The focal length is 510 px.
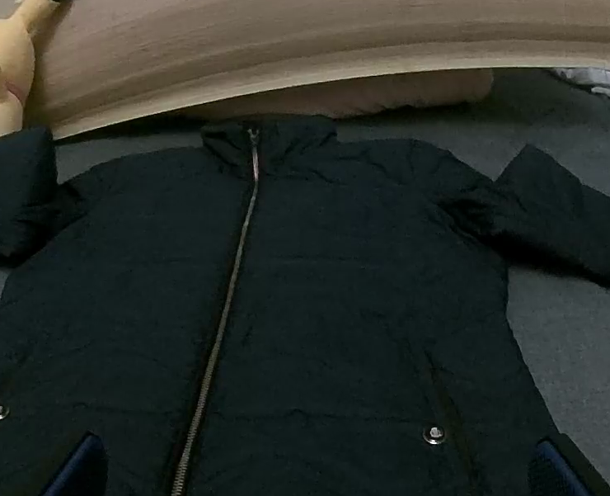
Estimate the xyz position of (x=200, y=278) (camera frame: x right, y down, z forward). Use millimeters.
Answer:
(-91, 26, 434)

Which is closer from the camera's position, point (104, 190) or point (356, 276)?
point (356, 276)

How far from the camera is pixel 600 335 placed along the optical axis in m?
0.362

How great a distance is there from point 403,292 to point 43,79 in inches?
27.81

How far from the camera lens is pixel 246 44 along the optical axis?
0.695 metres

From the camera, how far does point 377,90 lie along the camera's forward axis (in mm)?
747

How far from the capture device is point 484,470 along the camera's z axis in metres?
0.261

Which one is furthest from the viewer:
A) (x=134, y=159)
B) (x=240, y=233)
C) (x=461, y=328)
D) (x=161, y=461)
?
(x=134, y=159)

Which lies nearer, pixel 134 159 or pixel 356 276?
pixel 356 276

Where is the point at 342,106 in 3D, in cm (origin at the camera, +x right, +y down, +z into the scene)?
(5.7, -21.9, 76.1)

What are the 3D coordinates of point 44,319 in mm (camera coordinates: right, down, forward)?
(-224, 59, 393)

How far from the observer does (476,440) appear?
279 mm

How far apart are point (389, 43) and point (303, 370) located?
0.518 meters

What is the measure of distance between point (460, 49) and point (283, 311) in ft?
1.614

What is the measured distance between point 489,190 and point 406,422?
0.267 m

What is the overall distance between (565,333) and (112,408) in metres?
0.349

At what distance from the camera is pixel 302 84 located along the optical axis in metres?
0.703

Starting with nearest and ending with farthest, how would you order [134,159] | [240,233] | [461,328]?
[461,328] < [240,233] < [134,159]

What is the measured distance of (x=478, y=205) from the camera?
1.489 feet

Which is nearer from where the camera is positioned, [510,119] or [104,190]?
[104,190]

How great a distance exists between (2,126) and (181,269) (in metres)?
0.401

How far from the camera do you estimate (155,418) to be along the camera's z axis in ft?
1.006

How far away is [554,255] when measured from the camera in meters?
0.418
